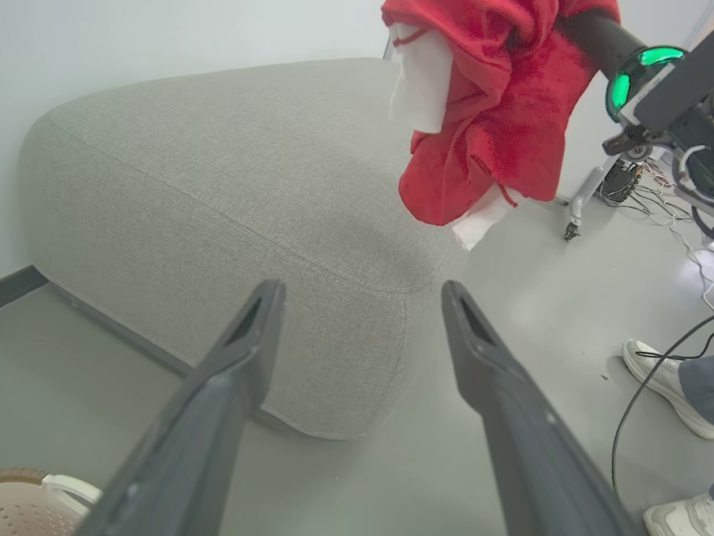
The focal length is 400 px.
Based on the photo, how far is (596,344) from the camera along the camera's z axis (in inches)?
39.30

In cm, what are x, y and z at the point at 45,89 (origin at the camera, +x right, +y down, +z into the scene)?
(-41.3, -23.8, 50.6)

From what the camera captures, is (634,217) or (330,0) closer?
(330,0)

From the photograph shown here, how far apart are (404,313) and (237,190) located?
224 mm

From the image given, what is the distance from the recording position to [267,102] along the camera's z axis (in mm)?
587

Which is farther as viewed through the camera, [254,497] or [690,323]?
[690,323]

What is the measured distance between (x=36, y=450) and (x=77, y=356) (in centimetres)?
14.4

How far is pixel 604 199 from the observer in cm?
201.2

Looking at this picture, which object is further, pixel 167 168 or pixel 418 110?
pixel 167 168

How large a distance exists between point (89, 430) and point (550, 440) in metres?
0.611

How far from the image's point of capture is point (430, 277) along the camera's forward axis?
441mm

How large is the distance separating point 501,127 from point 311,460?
0.518 m

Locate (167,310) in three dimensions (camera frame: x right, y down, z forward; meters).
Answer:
(-0.225, 0.050, 0.461)

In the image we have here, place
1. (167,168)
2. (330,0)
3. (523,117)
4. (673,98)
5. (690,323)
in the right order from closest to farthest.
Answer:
(673,98) < (523,117) < (167,168) < (330,0) < (690,323)

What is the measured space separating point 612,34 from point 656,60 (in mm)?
35

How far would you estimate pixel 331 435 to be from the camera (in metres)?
0.478

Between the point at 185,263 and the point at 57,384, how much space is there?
31.0cm

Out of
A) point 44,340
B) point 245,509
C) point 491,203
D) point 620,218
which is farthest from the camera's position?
point 620,218

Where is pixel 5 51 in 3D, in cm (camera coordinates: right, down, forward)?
(-41.4, -25.6, 44.3)

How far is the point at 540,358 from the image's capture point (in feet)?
2.902

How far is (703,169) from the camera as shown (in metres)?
0.211

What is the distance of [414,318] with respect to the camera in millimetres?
414

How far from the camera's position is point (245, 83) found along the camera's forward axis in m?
0.629
